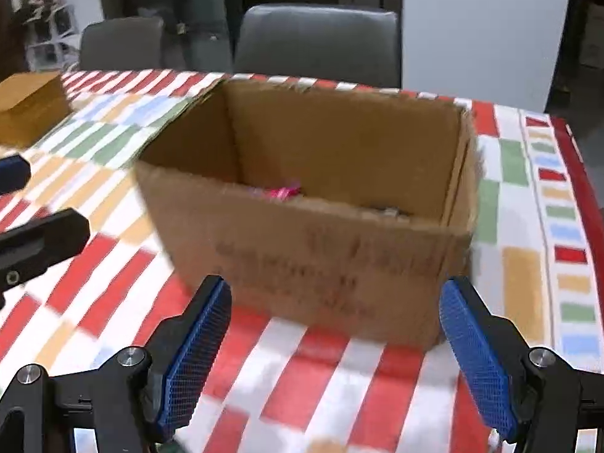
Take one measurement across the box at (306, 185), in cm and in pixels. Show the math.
Physical size: about 19.6 cm
Edge pixels: (282, 317), (324, 89)
Size in the image = sqrt((324 - 282)^2 + (317 - 89)^2) = 232 px
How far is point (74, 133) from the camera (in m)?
0.587
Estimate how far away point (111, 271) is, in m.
0.349
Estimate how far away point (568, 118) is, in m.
2.053
